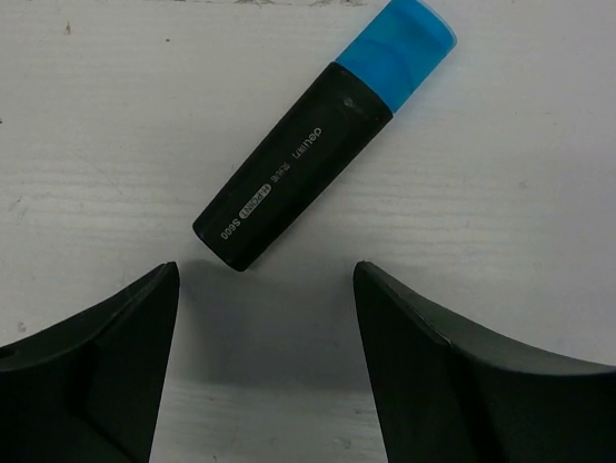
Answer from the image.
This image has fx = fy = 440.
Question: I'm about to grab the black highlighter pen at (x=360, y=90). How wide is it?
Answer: I'd put it at 26 millimeters.

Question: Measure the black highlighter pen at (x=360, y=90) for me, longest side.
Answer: close to 106 millimeters

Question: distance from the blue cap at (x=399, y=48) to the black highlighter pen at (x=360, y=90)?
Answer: approx 19 millimeters

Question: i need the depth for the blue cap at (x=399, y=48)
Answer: Depth: 140 millimeters.

